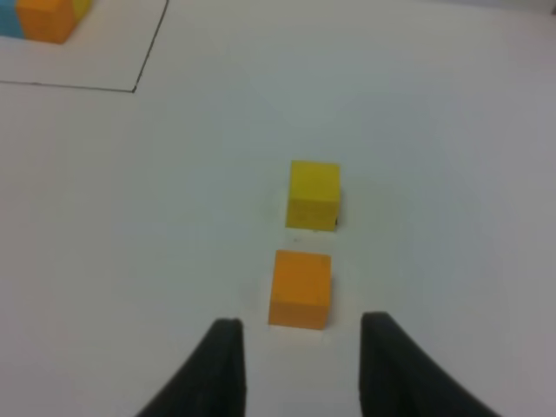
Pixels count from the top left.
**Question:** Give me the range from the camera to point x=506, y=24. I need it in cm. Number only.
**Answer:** 64.5

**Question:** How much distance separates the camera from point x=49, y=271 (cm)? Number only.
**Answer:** 38.9

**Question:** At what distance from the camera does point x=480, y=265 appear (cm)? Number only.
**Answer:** 41.9

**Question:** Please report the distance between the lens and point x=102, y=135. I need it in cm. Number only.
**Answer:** 47.9

